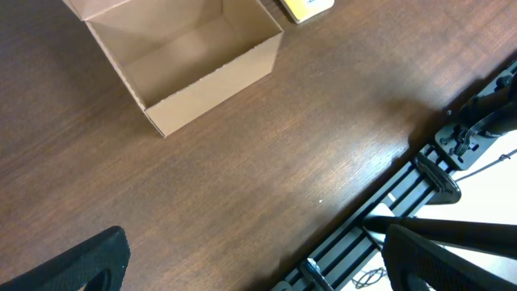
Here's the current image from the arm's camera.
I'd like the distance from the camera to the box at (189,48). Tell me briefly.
Looks like 41.1 cm.
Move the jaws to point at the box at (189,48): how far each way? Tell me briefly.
It needs 11.0 cm left and 2.8 cm up.
